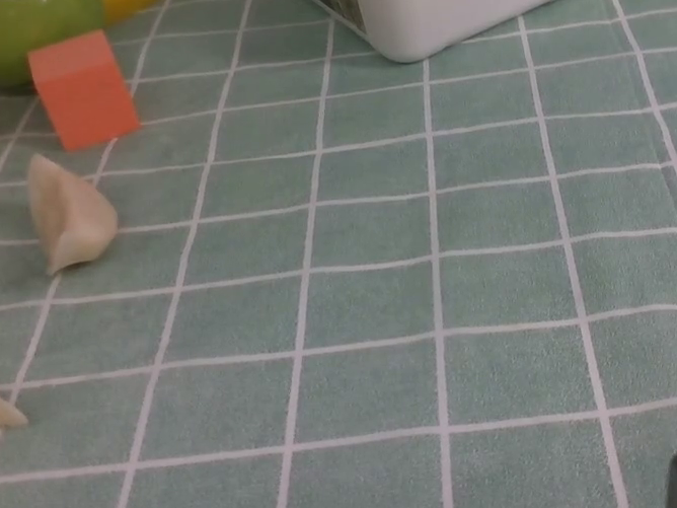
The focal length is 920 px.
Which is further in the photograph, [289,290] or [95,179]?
[95,179]

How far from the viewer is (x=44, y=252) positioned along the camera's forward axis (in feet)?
1.291

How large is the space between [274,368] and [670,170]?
174 mm

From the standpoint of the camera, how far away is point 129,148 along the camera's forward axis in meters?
0.444

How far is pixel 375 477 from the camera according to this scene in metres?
0.274

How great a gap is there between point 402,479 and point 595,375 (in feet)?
0.231

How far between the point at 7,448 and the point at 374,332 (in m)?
0.126

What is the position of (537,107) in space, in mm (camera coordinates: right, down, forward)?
(89, -65, 407)

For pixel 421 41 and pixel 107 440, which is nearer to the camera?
pixel 107 440

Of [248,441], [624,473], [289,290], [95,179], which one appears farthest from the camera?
[95,179]

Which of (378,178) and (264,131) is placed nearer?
(378,178)

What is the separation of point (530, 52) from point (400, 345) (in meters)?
0.196

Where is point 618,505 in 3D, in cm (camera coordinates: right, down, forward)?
(7.8, 7.1, 24.9)

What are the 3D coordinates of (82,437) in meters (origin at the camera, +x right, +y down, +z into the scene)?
(-0.083, 0.061, 0.312)

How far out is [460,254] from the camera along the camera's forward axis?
13.51 inches

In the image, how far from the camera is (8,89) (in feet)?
1.659

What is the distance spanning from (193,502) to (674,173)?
0.218 metres

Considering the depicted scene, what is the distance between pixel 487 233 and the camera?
13.73 inches

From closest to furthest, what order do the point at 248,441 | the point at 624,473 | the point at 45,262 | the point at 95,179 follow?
the point at 624,473 → the point at 248,441 → the point at 45,262 → the point at 95,179

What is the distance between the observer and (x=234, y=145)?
1.409 ft

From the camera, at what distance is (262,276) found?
35.6cm

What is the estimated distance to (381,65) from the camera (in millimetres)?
459

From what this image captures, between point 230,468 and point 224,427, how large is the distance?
1.8 cm
